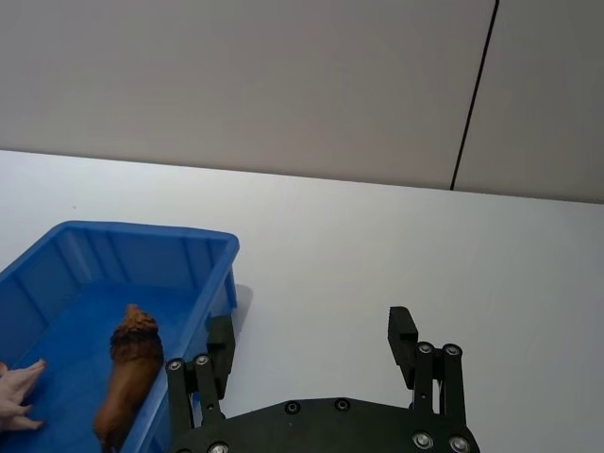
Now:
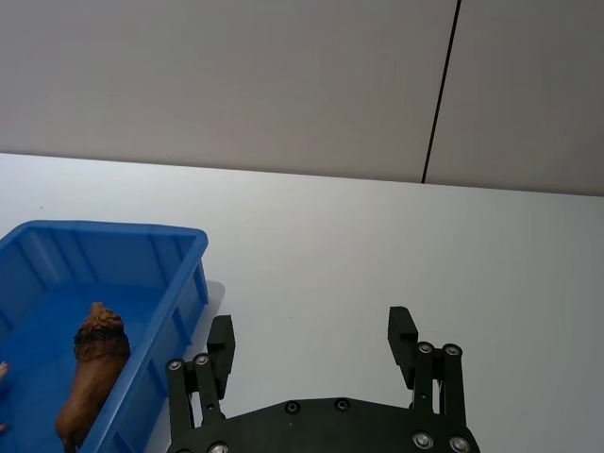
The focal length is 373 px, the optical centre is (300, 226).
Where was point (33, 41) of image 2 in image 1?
[71, 45]
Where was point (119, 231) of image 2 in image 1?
[152, 234]
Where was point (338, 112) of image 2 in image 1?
[367, 117]
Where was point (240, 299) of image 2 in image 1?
[268, 304]
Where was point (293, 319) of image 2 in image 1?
[323, 326]
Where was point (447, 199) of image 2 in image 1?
[478, 207]
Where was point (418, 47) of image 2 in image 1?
[452, 52]
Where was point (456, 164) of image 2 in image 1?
[487, 171]
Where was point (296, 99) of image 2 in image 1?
[326, 103]
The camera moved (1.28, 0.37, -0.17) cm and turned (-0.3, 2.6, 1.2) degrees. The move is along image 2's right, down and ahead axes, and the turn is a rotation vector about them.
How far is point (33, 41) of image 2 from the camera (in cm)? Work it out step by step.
Match in image 1: (71, 45)
Lens distortion: small
With the camera's turn undone = (71, 45) rotated by (0.3, -2.6, -1.2) degrees = (42, 42)
Shift in x = 42 - 33 = 9 px, too small to triangulate
Depth by eye ~ 48.6 cm
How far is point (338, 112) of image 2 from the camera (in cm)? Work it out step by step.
Match in image 1: (367, 117)
Lens distortion: small
With the camera's turn undone = (367, 117) rotated by (0.3, -2.6, -1.2) degrees = (347, 114)
Shift in x = 347 - 338 = 9 px, too small to triangulate
Depth by eye ~ 48.6 cm
